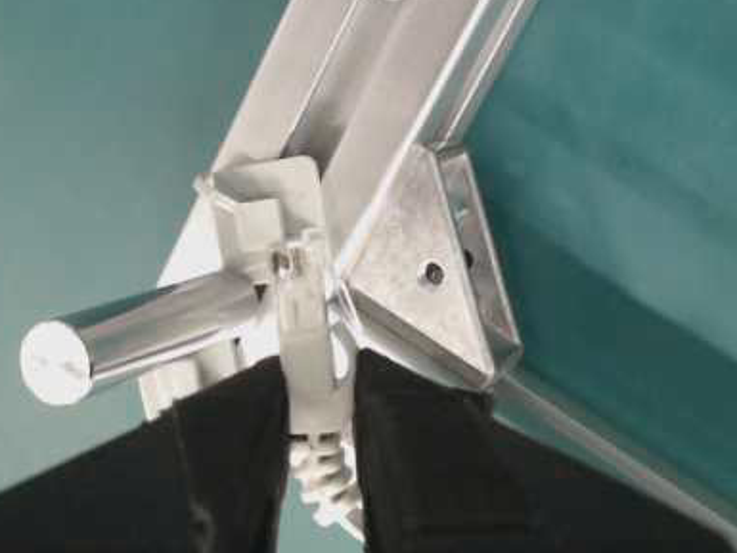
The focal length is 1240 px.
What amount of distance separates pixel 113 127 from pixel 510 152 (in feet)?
0.28

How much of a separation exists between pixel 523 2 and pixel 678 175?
0.04 meters

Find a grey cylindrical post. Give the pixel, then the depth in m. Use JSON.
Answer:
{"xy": [140, 337], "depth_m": 0.175}

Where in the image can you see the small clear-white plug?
(307, 368)

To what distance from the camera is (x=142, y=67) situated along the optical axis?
25.1 cm

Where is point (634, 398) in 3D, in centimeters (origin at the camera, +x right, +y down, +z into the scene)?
(4.7, 2.2, 22.0)

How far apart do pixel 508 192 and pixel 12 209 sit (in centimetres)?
11.1

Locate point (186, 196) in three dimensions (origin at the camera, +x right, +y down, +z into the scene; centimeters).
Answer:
(-3.7, -1.6, 25.1)

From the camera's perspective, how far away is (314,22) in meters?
0.20

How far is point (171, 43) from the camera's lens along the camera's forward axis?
24.8cm

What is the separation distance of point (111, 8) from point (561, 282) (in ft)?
0.35

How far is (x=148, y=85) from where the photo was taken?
0.824ft

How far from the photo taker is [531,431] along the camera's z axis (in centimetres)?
20.1

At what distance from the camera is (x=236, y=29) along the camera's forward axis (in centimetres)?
24.2

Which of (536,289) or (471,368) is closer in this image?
(471,368)

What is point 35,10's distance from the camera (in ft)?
0.85

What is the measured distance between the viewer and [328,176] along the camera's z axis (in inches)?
7.94

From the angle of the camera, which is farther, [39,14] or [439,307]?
[39,14]

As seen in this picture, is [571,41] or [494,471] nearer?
[494,471]
